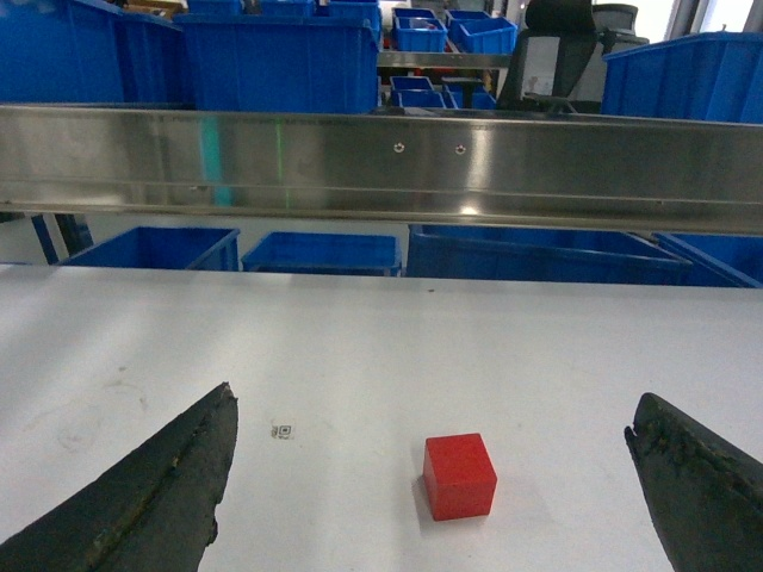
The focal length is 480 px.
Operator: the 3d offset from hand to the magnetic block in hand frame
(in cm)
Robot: 2.9 centimeters right, then 15.7 centimeters down, then 11.1 centimeters forward
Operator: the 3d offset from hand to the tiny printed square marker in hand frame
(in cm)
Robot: 9.0 centimeters left, then 18.8 centimeters down, then 17.4 centimeters forward
